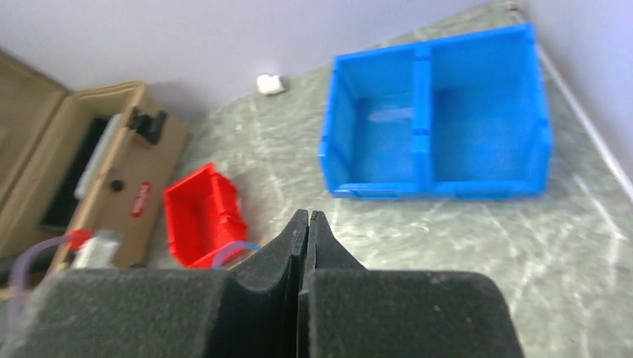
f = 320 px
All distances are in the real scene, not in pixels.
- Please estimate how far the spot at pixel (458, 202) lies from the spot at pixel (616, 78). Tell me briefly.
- Estimated: 264 millimetres.
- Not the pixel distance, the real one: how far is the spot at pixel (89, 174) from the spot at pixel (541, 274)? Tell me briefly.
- The distance is about 800 millimetres.
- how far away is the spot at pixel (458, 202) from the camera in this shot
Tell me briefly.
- About 503 millimetres.
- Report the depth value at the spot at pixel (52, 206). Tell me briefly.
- Roughly 683 millimetres.
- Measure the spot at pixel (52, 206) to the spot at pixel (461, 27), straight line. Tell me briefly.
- Close to 929 millimetres.
